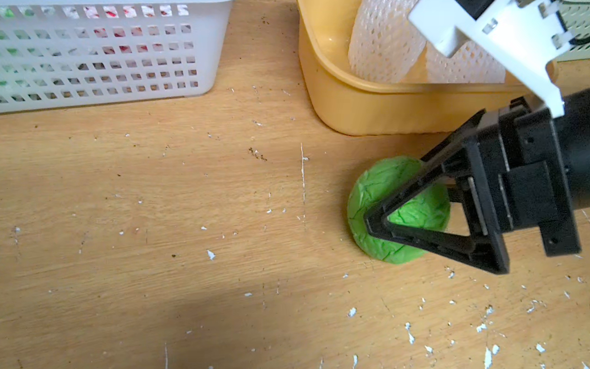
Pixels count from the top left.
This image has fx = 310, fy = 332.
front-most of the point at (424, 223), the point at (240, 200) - The point at (424, 223)
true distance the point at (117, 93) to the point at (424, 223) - 25.3 centimeters
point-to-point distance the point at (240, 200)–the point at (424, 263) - 15.2 centimeters
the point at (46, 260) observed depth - 20.0 centimeters
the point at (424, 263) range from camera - 23.6 centimeters
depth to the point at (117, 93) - 26.1 centimeters
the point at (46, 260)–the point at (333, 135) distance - 23.7 centimeters
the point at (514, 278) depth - 24.0 centimeters
